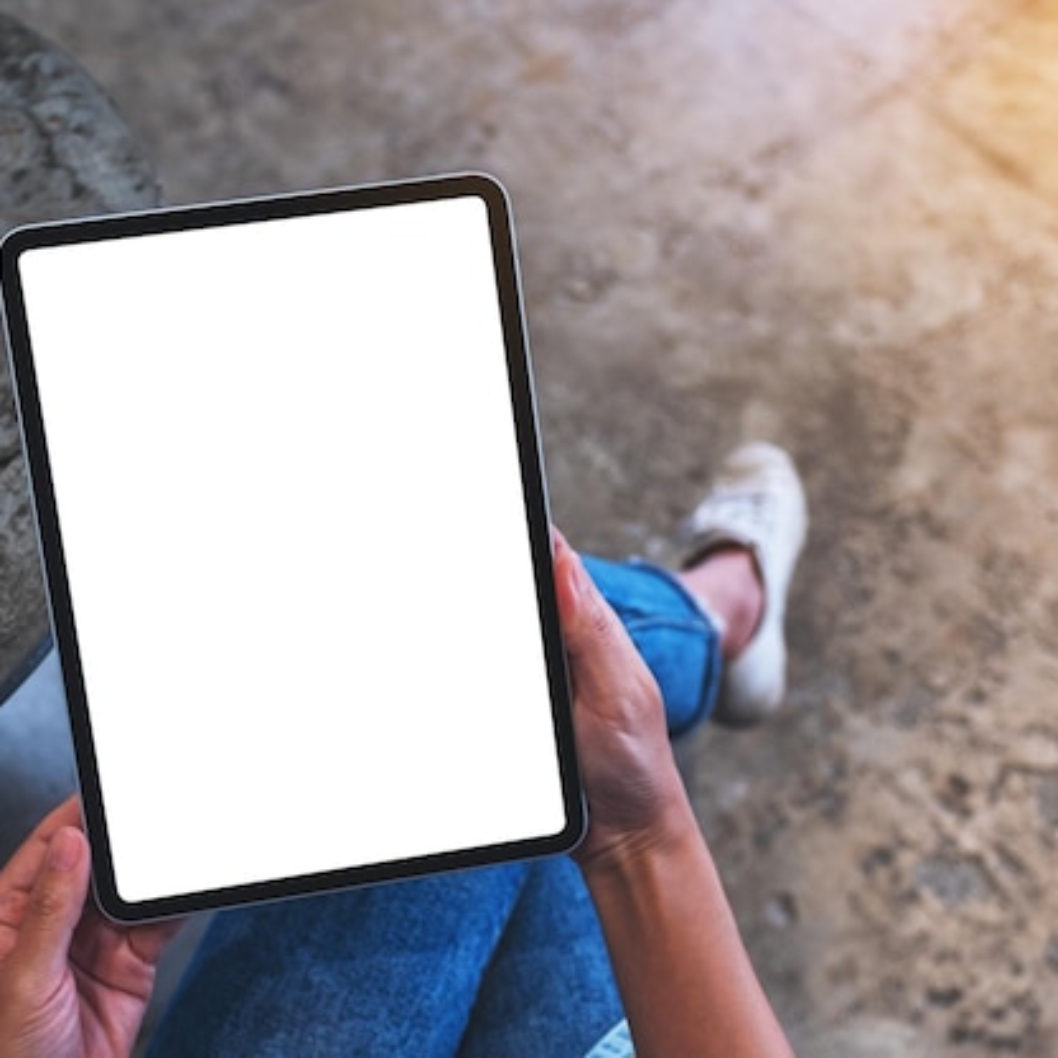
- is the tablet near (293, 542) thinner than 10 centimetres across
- nope
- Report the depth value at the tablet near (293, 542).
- 27.2 inches
